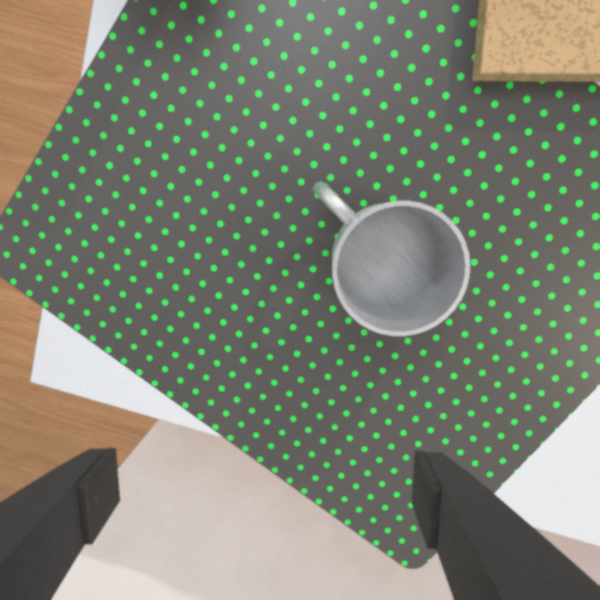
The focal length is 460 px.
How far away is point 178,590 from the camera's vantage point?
23.90 inches

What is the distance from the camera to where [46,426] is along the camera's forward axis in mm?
1435

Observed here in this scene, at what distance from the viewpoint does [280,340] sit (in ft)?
1.317

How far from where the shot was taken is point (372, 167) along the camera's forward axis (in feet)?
1.213

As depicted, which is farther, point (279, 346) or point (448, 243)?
point (279, 346)

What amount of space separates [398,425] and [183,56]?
0.356m

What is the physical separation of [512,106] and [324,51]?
15.1 centimetres

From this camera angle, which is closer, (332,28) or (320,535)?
(332,28)

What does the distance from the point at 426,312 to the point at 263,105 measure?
0.677ft

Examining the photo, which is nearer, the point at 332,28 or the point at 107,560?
the point at 332,28

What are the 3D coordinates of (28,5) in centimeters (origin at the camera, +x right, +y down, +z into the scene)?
(-71.2, -77.1, 120.7)

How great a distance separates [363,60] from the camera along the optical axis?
0.355 m

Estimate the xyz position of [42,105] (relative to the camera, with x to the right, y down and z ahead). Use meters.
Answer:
(-0.701, -0.529, 1.252)

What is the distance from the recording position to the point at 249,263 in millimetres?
391

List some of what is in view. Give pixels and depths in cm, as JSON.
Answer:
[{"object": "mug", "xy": [396, 265], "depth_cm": 37.9}]

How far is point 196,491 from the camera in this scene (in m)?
0.808

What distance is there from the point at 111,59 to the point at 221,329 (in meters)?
0.235

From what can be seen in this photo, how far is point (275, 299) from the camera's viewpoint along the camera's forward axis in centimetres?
39.5
